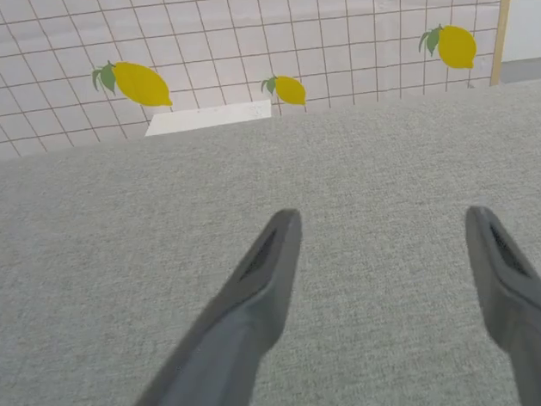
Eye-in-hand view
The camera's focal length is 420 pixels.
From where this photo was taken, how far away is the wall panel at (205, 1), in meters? 0.733 m
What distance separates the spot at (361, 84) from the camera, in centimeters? 82.4 cm
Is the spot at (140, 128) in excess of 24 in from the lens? Yep
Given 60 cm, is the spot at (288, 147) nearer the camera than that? Yep
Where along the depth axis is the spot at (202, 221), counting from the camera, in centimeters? 23.9 cm
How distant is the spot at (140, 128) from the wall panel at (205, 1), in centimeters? 28.2 cm
